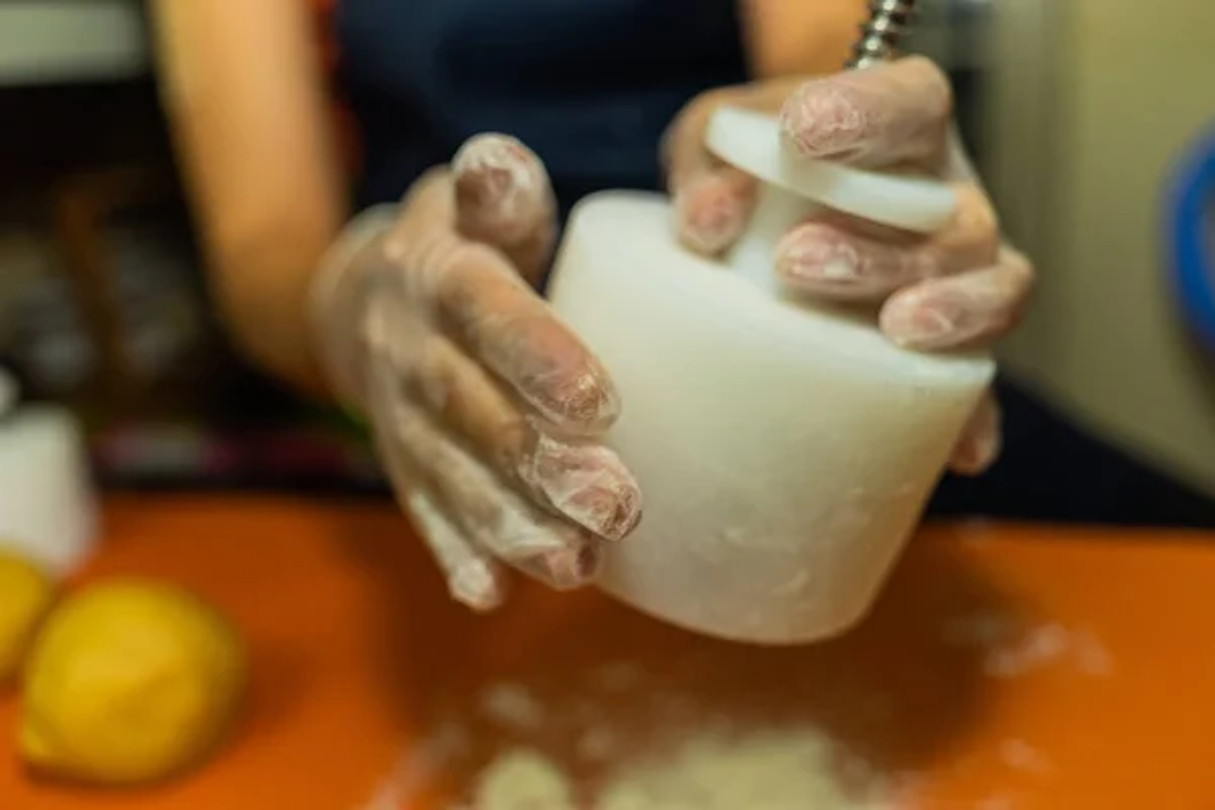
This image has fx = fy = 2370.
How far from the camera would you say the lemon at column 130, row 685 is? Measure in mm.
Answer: 771 mm.
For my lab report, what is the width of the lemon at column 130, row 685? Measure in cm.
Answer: 6.7 cm.
